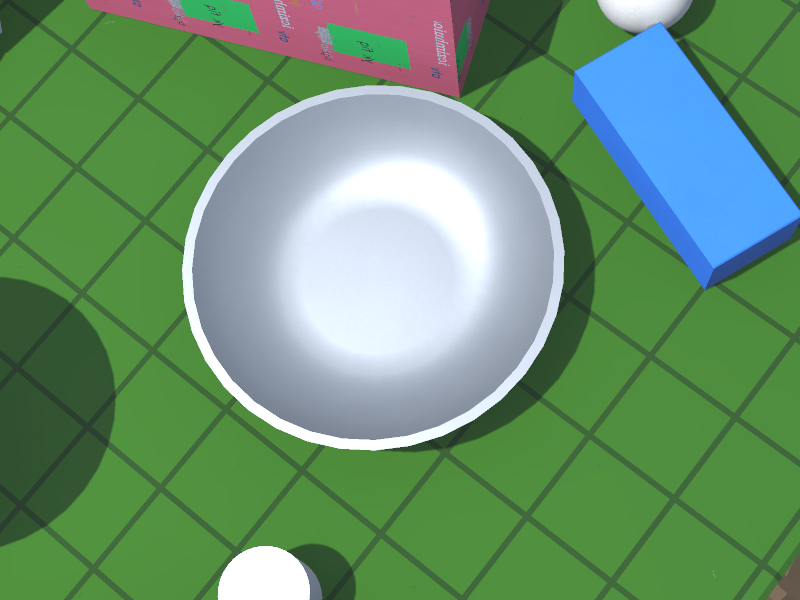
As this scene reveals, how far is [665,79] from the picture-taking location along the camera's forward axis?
414 mm

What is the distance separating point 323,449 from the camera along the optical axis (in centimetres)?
41.3

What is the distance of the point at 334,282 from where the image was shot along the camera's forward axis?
1.390 feet

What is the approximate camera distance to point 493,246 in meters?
0.42

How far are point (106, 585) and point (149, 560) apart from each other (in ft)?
0.05

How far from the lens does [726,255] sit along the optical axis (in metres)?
0.40

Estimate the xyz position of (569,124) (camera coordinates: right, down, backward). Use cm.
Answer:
(5.4, -5.6, -43.6)

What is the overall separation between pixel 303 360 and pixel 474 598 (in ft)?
0.29

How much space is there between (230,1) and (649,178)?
14.0 cm

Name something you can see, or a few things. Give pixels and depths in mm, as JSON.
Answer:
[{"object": "block", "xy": [684, 155], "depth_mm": 407}]

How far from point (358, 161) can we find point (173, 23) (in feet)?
0.27

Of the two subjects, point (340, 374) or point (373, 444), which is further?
point (340, 374)

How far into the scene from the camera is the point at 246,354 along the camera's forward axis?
1.343 feet

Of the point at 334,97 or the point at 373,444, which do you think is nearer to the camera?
the point at 373,444

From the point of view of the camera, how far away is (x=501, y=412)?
0.41 meters

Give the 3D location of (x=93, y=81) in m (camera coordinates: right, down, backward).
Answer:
(-0.102, -0.073, -0.455)

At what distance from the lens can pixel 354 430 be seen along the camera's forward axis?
0.40 meters
